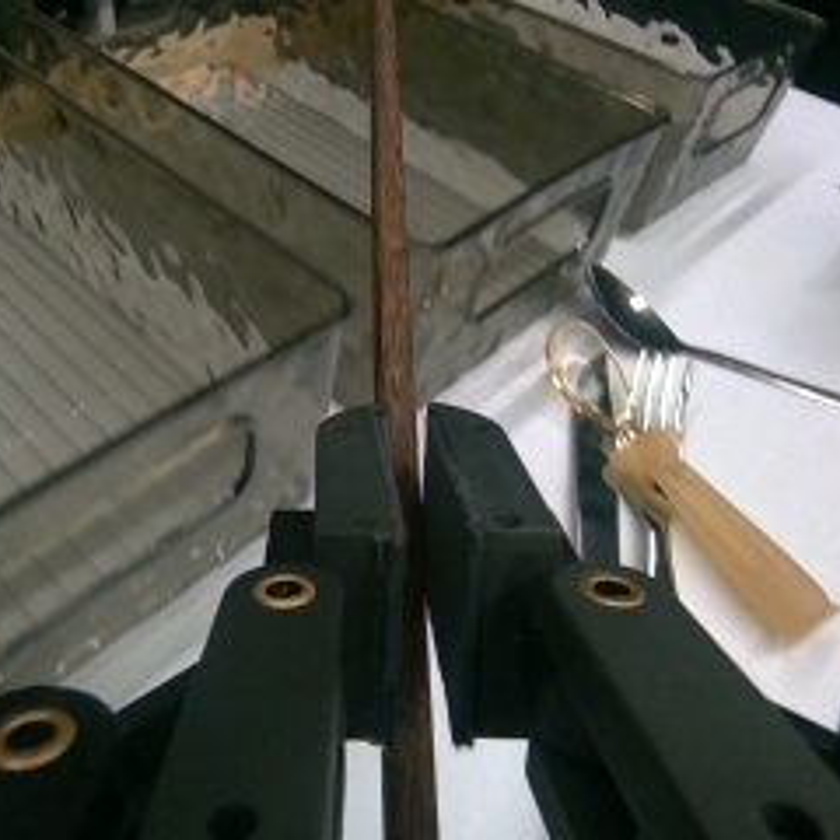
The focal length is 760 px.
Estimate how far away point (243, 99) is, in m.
0.413
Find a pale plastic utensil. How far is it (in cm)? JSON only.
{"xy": [649, 470], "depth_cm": 25.2}
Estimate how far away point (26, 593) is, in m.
0.156
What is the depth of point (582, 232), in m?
0.293
